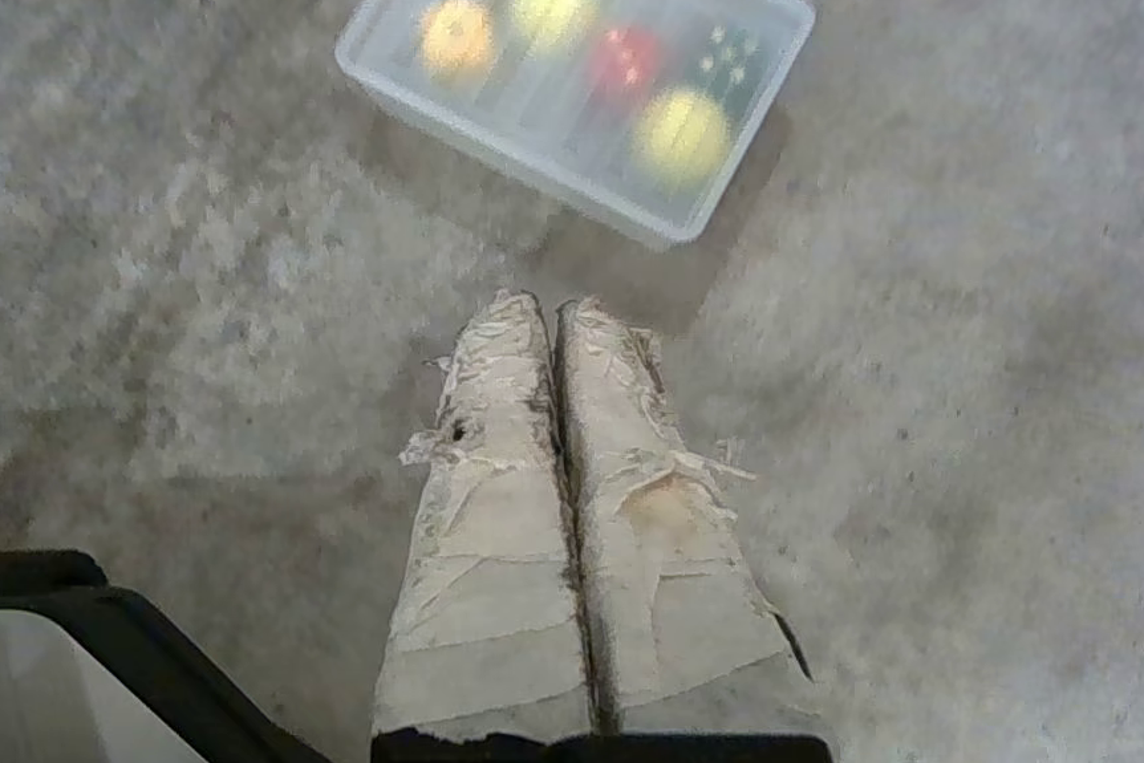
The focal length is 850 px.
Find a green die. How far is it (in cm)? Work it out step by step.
Position in the image: (722, 68)
Endpoints: (710, 96), (754, 35)
Size in the image = sqrt((754 - 710)**2 + (96 - 35)**2) = 75 px
True size ~ 5.1 cm
Depth = focal length * true size / size in the image = 850 * 5.1 / 75 = 57.8 cm
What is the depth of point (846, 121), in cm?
61.1
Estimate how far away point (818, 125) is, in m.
0.612
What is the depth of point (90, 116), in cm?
65.4
